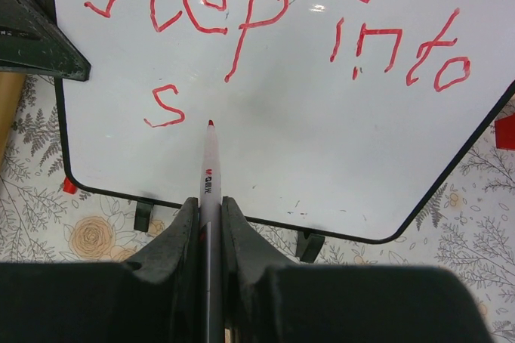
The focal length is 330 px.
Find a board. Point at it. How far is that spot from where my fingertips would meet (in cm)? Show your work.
Where the fingertips would meet: at (210, 205), depth: about 14.9 cm
Board: at (312, 139), depth: about 24.1 cm
Ahead = object depth - fingertip depth = 24.1 - 14.9 = 9.2 cm
Right of the fingertips: about 7.4 cm
Down from the fingertips: about -3.8 cm
Distance = sqrt(ahead^2 + right^2 + down^2) = sqrt(9.2^2 + 7.4^2 + (-3.8)^2) = 12.4 cm
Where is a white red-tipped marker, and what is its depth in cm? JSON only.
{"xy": [209, 165], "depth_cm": 16.5}
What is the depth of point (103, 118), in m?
0.244
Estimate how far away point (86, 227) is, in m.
0.302
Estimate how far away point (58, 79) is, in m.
0.227
